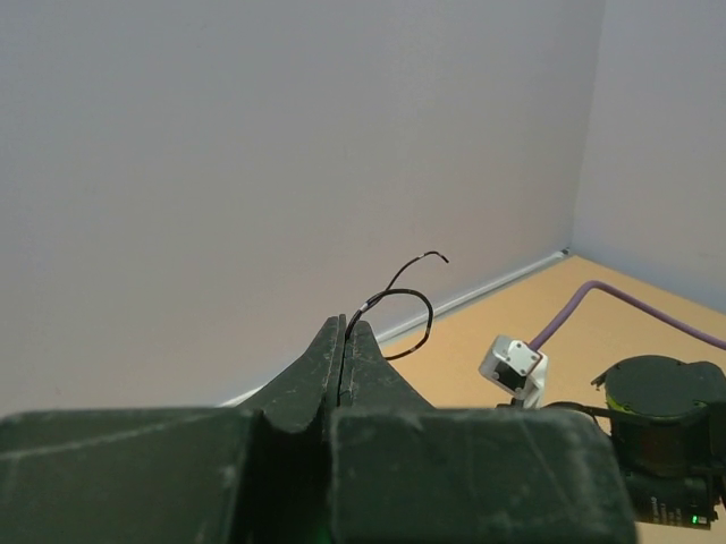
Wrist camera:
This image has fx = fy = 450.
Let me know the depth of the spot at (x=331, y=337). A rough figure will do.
about 12 centimetres
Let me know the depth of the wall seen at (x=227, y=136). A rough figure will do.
about 53 centimetres
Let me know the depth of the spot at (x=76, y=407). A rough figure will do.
about 56 centimetres
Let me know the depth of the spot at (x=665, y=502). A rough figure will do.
about 29 centimetres
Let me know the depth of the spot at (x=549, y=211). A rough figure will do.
about 91 centimetres
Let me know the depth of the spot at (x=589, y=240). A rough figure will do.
about 95 centimetres
